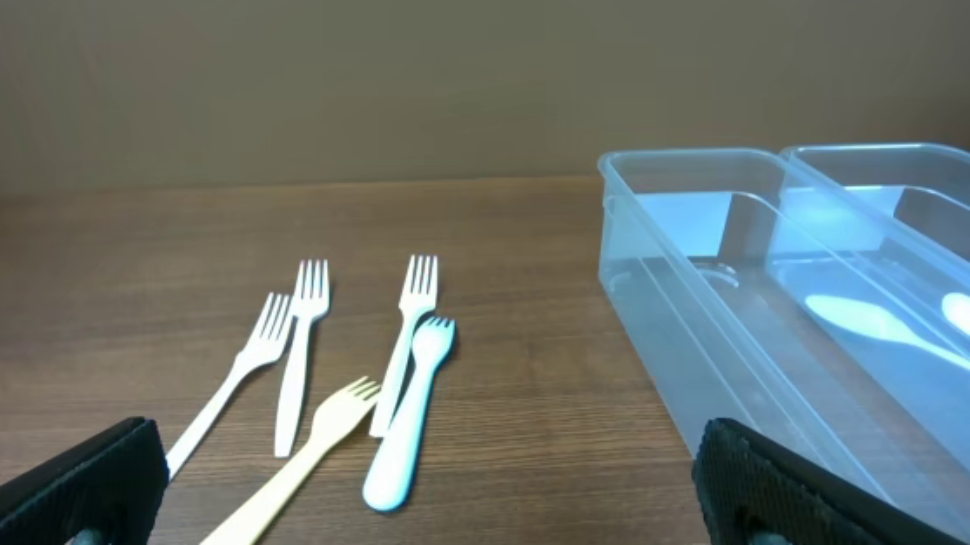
[request] Looking at this frame, how far are the fingertips from the white plastic fork @ x=262, y=354? Tell me briefly.
[reply] 30.6 cm from the fingertips.
[request] Along the tool's pointing axis, how far past the tip is the white spoon @ x=854, y=314? Tell me briefly.
[reply] Around 23.4 cm forward.
[request] Figure out whether the white spoon @ x=854, y=314 lies left or right of the hand. Answer in a sentence.
[reply] It's right for the white spoon @ x=854, y=314.
